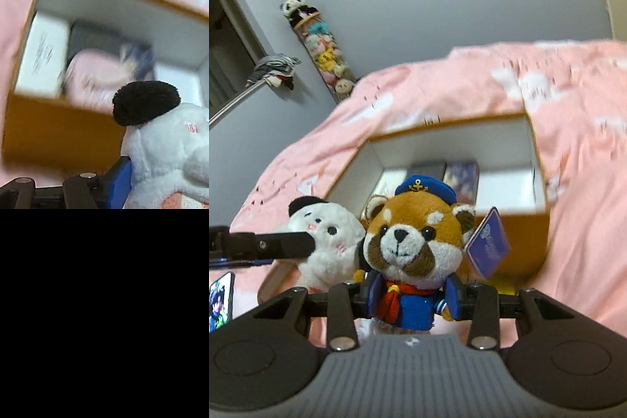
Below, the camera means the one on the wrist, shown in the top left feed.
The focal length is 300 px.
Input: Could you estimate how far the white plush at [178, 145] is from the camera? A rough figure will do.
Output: 13 centimeters.
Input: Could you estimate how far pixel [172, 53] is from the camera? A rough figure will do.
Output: 46 centimeters.
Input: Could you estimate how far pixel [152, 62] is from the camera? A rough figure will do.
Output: 44 centimeters.
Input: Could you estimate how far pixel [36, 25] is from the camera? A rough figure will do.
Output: 38 centimeters.
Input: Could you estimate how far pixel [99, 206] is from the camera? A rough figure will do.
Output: 10 centimeters.
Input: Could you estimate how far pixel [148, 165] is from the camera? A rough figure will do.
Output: 13 centimeters.
